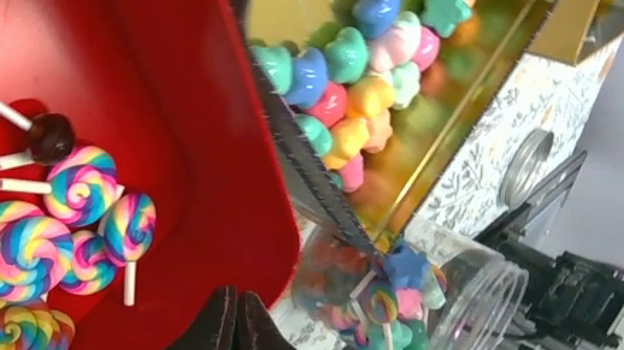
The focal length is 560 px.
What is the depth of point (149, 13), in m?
0.141
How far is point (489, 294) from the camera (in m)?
0.287
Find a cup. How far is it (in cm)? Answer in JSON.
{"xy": [444, 316], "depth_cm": 27.6}
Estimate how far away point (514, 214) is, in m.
0.648
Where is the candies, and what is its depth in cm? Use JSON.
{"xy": [346, 57], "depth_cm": 22.9}
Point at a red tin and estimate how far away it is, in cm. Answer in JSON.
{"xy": [84, 17], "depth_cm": 15.5}
